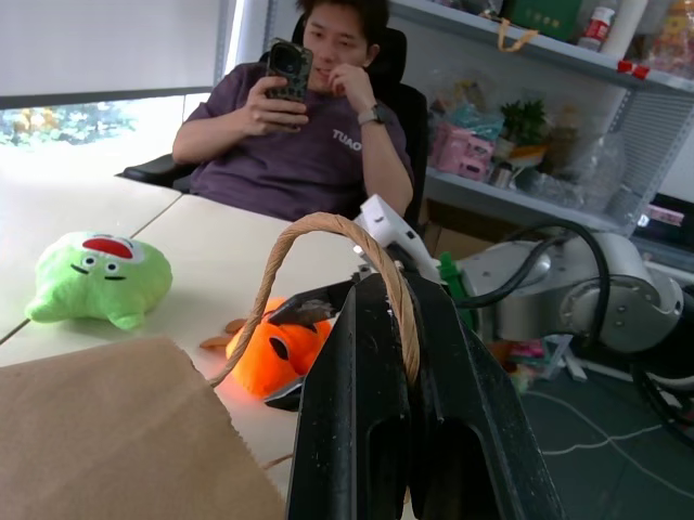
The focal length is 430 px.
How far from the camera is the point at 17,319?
1.060ft

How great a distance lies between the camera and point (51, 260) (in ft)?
1.096

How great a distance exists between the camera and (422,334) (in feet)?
0.225

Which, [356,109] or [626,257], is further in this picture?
[356,109]

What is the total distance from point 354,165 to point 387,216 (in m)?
0.750

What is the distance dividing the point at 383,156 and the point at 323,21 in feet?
1.051

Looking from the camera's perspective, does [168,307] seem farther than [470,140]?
No

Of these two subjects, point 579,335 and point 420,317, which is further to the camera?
point 579,335

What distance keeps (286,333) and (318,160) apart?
2.253 feet

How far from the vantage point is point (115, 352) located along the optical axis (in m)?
0.156

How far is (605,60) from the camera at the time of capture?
3.960ft

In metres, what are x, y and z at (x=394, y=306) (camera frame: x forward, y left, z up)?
(0.073, -0.008, -0.008)

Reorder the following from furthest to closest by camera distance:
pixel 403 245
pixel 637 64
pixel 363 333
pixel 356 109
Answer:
pixel 637 64 → pixel 356 109 → pixel 403 245 → pixel 363 333

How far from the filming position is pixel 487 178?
1.472 m

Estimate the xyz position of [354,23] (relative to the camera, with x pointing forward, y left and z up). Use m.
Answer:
(0.924, -0.014, 0.518)

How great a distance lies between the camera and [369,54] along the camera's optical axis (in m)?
0.986

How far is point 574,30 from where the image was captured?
1235mm

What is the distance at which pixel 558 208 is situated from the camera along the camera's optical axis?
145.4 cm

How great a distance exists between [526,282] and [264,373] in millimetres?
192

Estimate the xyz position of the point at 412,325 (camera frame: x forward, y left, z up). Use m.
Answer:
(0.069, -0.011, -0.010)

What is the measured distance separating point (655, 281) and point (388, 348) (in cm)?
27.5

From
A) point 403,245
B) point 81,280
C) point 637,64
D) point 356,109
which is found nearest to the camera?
point 403,245

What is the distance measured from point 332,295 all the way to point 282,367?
0.065 metres
